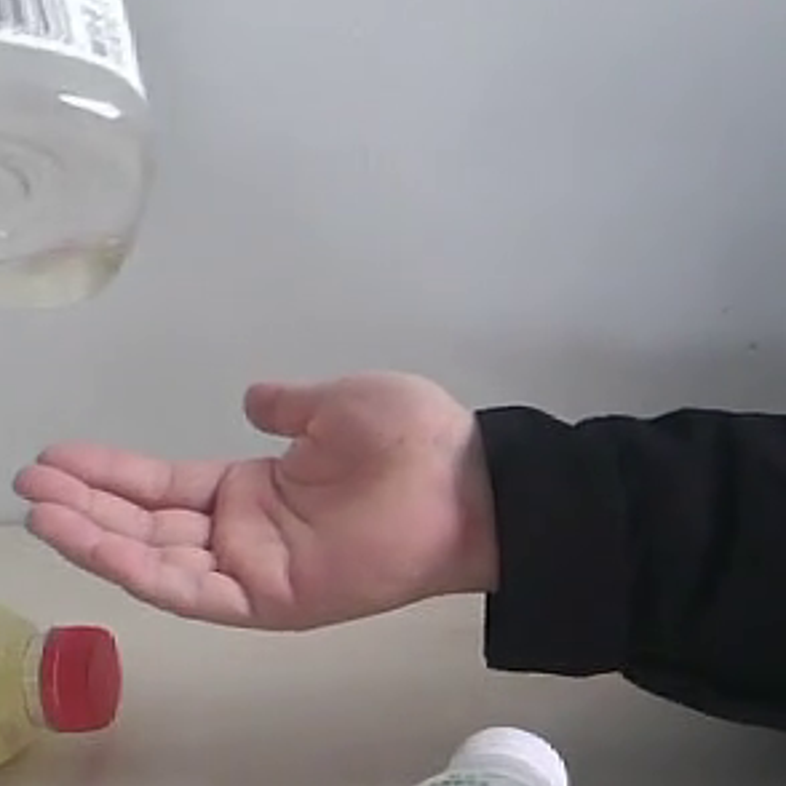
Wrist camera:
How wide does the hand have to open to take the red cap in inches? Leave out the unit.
1.2

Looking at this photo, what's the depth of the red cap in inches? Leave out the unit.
19.5

